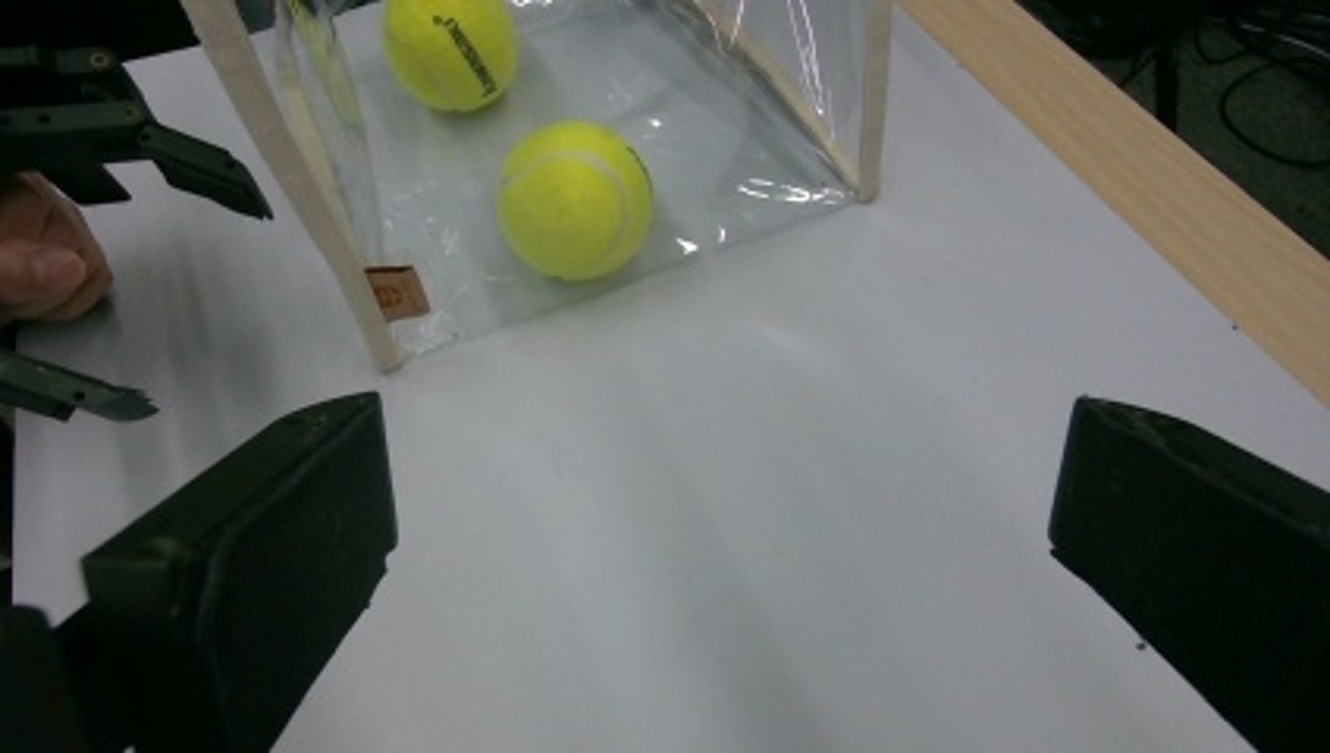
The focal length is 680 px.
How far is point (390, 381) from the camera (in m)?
0.291
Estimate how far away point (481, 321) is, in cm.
30.5
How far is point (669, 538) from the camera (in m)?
0.256
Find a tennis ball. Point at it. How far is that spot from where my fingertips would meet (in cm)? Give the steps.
Where the fingertips would meet: at (717, 415), depth ≈ 11.2 cm
Tennis ball: at (450, 39), depth ≈ 32.7 cm
Forward = object depth − fingertip depth = 32.7 − 11.2 = 21.5 cm
Right of the fingertips ≈ -11.2 cm
Down from the fingertips ≈ -16.9 cm
Distance = √(forward² + right² + down²) = √(21.5² + (-11.2)² + (-16.9)²) = 29.6 cm
